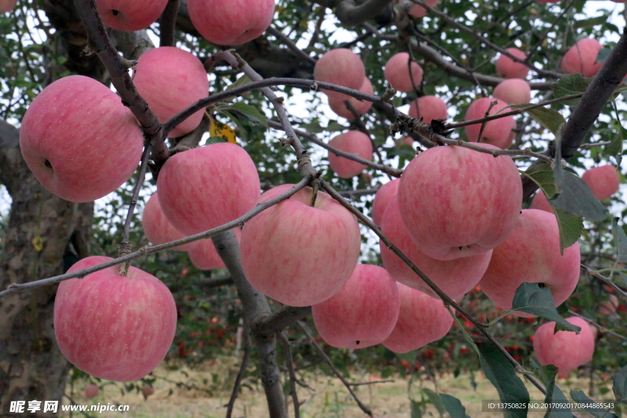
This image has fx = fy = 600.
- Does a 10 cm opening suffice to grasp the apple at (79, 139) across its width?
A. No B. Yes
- B
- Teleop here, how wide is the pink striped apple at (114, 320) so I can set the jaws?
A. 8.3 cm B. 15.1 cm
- A
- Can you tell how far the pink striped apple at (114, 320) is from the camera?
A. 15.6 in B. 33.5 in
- A
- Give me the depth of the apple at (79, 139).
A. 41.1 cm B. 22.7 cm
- A
